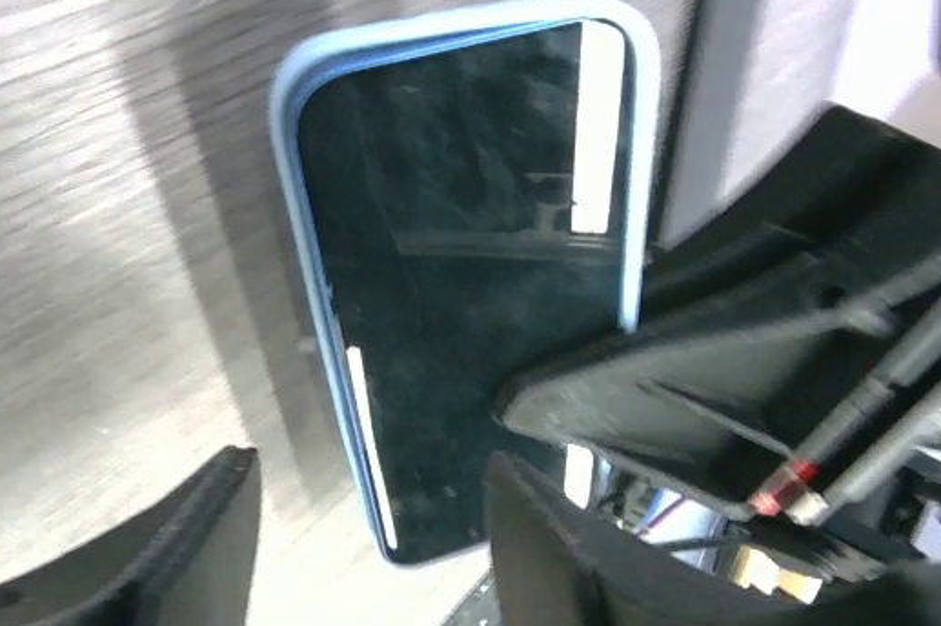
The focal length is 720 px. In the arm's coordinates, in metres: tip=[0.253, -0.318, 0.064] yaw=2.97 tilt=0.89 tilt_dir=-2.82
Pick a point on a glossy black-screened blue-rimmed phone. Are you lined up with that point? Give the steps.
Glossy black-screened blue-rimmed phone: pixel (465, 150)
Going straight down, the gripper lands at: (219, 378)
Error right in the image ≈ 0.027 m
Error up in the image ≈ 0.060 m
Image right, in the arm's axes = (cos(yaw), sin(yaw)) = (cos(2.97), sin(2.97)) = (-0.985, 0.171)
Image up, in the arm's axes = (-sin(yaw), cos(yaw)) = (-0.171, -0.985)
Move = error right · image right + error up · image up = 0.027 · (-0.985, 0.171) + 0.060 · (-0.171, -0.985) = (-0.037, -0.054) m
New position = tip + move = (0.253, -0.318) + (-0.037, -0.054) = (0.216, -0.372) m
Distance to move = √((-0.037)² + (-0.054)²) = 0.065 m
Lined up (within 0.02 m)? 0.065 ≥ 0.02, so no
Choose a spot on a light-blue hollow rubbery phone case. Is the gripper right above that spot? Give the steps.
Light-blue hollow rubbery phone case: pixel (323, 59)
Going straight down, the gripper lands at: (219, 378)
Error right in the image ≈ 0.002 m
Error up in the image ≈ 0.076 m
Image right, in the arm's axes = (cos(yaw), sin(yaw)) = (cos(2.97), sin(2.97)) = (-0.985, 0.171)
Image up, in the arm's axes = (-sin(yaw), cos(yaw)) = (-0.171, -0.985)
Move = error right · image right + error up · image up = 0.002 · (-0.985, 0.171) + 0.076 · (-0.171, -0.985) = (-0.015, -0.075) m
New position = tip + move = (0.253, -0.318) + (-0.015, -0.075) = (0.238, -0.393) m
Distance to move = √((-0.015)² + (-0.075)²) = 0.076 m
Lined up (within 0.02 m)? 0.076 ≥ 0.02, so no
